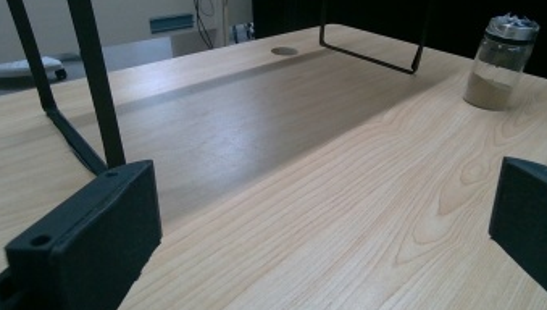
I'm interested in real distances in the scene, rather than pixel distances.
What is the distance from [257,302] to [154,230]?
16.6 cm

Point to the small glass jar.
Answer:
(501, 60)

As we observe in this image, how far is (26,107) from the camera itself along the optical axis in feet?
1.495

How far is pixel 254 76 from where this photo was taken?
0.566 metres

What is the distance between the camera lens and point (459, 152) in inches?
15.44

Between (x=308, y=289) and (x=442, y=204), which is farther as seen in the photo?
(x=442, y=204)

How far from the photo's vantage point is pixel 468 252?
10.66 inches

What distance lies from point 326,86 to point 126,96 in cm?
29.1

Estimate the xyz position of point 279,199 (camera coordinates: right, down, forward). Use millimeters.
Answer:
(6, 40, 320)

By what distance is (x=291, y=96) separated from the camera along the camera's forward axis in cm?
50.7

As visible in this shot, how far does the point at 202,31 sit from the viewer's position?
173.0 centimetres

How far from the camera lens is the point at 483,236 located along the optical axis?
0.939ft

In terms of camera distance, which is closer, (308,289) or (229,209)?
(308,289)

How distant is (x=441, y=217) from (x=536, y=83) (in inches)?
17.64

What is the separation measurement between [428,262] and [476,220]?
0.076 metres

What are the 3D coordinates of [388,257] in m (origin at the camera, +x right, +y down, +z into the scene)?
(0.088, 0.079, 0.267)

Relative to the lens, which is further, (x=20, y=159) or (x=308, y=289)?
(x=20, y=159)

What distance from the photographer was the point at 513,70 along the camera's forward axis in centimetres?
44.8
